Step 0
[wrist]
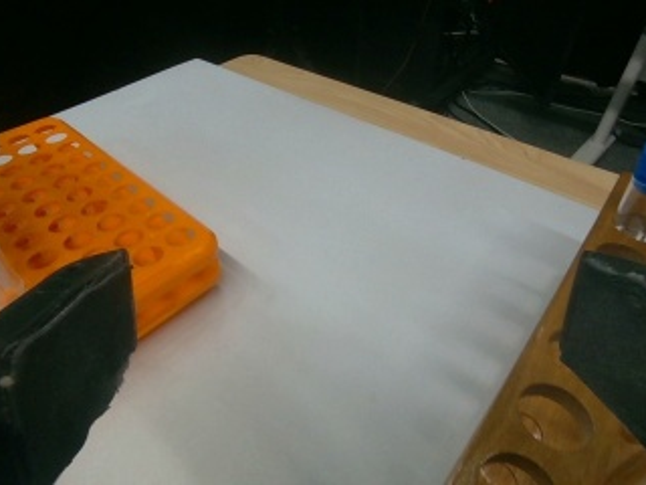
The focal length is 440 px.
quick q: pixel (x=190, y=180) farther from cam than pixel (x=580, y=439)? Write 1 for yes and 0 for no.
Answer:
1
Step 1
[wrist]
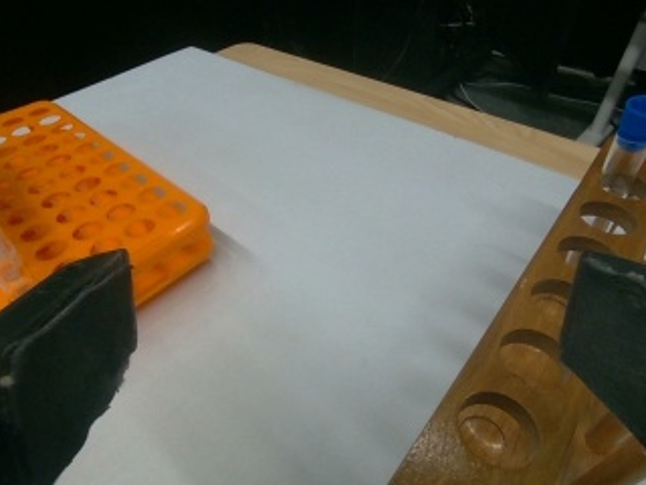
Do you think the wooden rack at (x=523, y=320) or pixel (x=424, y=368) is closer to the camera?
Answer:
The wooden rack at (x=523, y=320)
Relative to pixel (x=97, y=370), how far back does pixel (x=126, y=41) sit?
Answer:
106.3 cm
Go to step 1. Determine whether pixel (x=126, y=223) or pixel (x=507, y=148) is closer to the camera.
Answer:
Pixel (x=126, y=223)
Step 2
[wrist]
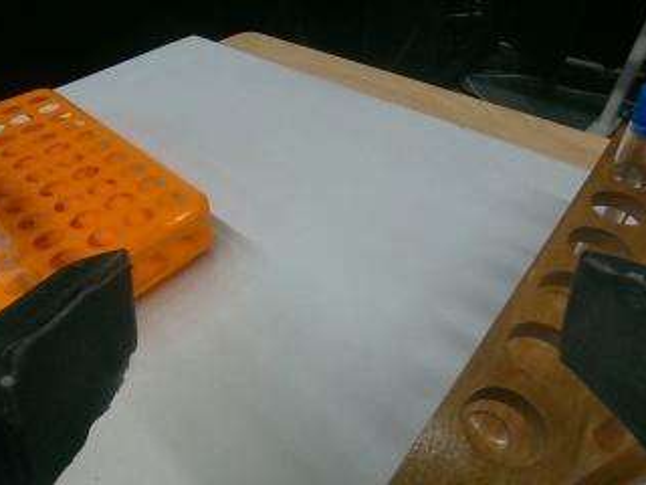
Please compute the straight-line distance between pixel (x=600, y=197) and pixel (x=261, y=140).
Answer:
27.5 cm
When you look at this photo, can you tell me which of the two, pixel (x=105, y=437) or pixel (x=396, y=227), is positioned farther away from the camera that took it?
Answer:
Pixel (x=396, y=227)
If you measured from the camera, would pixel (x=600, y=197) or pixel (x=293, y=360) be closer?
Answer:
Pixel (x=600, y=197)
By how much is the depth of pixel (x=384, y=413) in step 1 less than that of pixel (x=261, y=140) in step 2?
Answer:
17.3 cm
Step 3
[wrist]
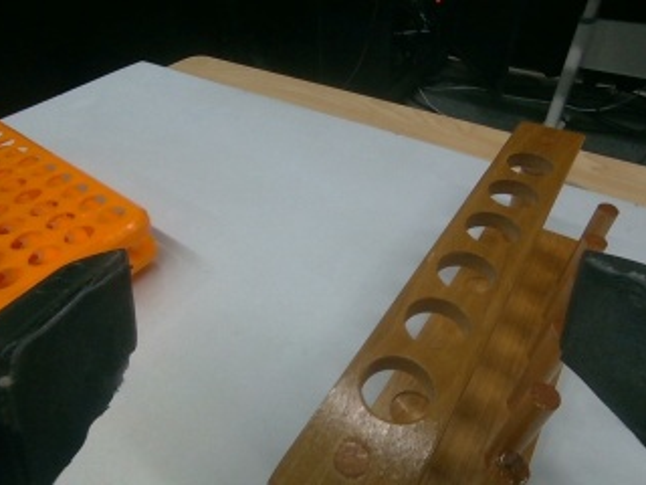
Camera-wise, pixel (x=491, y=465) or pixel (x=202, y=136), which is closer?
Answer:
Pixel (x=491, y=465)
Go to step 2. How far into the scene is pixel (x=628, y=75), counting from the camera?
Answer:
140.6 cm
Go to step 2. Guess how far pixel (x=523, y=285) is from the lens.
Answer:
16.3 cm
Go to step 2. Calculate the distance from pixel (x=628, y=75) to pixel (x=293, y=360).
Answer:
162.7 cm
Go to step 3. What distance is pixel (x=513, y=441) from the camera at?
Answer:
16.6 cm
